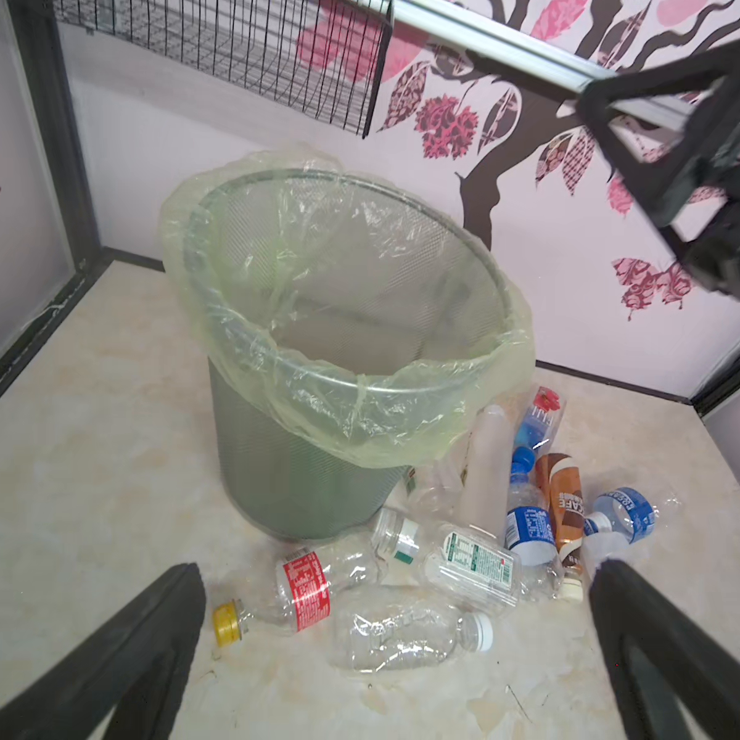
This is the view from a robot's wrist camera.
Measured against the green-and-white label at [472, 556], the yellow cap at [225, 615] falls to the left in the image.
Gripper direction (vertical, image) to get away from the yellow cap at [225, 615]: up.
